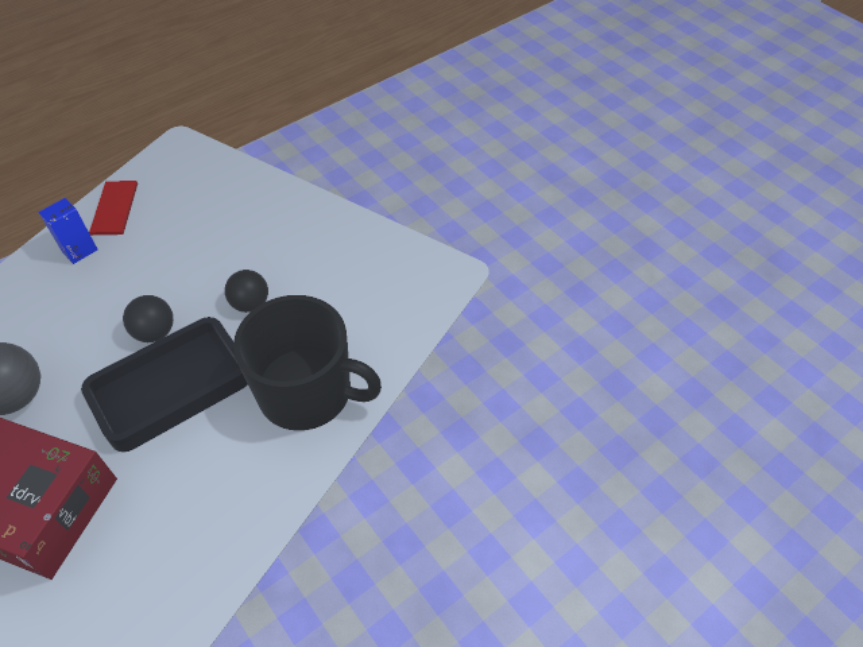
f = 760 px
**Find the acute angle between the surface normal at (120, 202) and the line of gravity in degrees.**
0

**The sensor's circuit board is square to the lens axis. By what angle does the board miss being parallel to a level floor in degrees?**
36

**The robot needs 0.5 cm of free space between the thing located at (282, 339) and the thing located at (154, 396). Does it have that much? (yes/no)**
Yes

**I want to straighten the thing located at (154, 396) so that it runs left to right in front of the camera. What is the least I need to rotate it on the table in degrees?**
35

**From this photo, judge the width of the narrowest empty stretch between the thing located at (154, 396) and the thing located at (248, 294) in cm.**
1.8

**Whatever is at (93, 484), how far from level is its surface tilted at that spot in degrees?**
90

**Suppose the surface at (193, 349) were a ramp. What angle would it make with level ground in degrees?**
1

